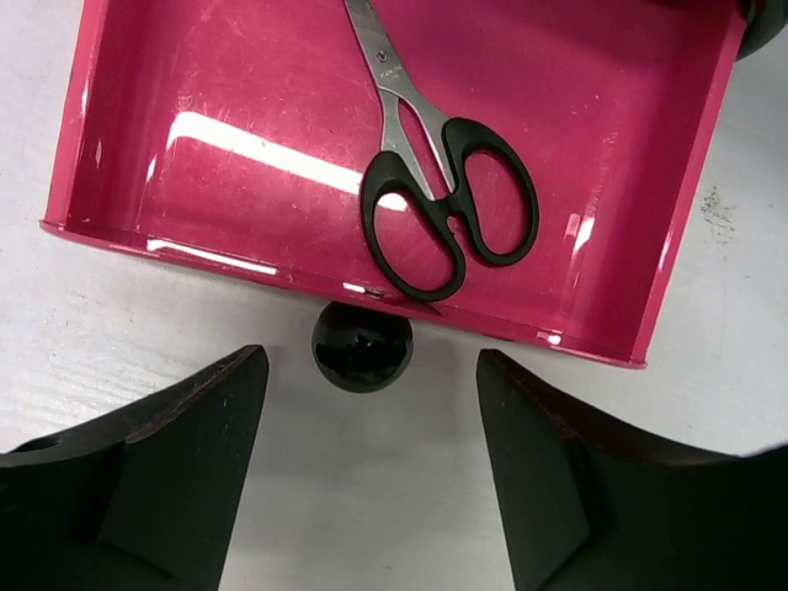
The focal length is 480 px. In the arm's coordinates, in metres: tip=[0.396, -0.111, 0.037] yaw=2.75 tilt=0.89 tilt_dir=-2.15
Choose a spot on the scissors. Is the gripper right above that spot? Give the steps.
Scissors: at (456, 138)
Spot straight below the gripper: (371, 357)
Error right in the picture ≈ 0.028 m
Error up in the picture ≈ 0.071 m
Picture right, in the arm's axes = (cos(yaw), sin(yaw)) = (cos(2.75), sin(2.75)) = (-0.924, 0.382)
Picture up, in the arm's axes = (-sin(yaw), cos(yaw)) = (-0.382, -0.924)
Move = error right · picture right + error up · picture up = 0.028 · (-0.924, 0.382) + 0.071 · (-0.382, -0.924) = (-0.053, -0.055) m
Goal = tip + move = (0.396, -0.111) + (-0.053, -0.055) = (0.343, -0.166) m
Length of the move = √((-0.053)² + (-0.055)²) = 0.076 m
Lined up (within 0.02 m)? 0.076 ≥ 0.02, so no
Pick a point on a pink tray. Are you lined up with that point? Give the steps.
Pink tray: at (219, 134)
Spot straight below the gripper: (371, 357)
Error right in the picture ≈ -0.047 m
Error up in the picture ≈ 0.070 m
Picture right, in the arm's axes = (cos(yaw), sin(yaw)) = (cos(2.75), sin(2.75)) = (-0.924, 0.382)
Picture up, in the arm's axes = (-sin(yaw), cos(yaw)) = (-0.382, -0.924)
Move = error right · picture right + error up · picture up = -0.047 · (-0.924, 0.382) + 0.070 · (-0.382, -0.924) = (0.017, -0.083) m
Goal = tip + move = (0.396, -0.111) + (0.017, -0.083) = (0.413, -0.194) m
Length of the move = √(0.017² + (-0.083)²) = 0.085 m
Lined up (within 0.02 m)? 0.085 ≥ 0.02, so no
